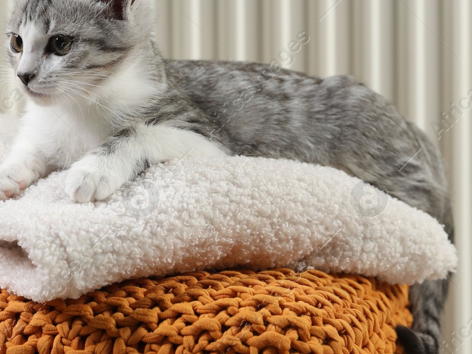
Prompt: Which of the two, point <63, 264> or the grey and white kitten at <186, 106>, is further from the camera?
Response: The grey and white kitten at <186, 106>

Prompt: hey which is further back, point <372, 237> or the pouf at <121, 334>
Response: Point <372, 237>

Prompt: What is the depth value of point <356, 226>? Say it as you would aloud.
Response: Fifty-one centimetres

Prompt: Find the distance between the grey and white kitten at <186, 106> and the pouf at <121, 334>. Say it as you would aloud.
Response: Twenty centimetres

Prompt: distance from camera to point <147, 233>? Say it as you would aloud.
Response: Forty-four centimetres

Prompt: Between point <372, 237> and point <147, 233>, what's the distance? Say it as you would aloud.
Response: Seventeen centimetres

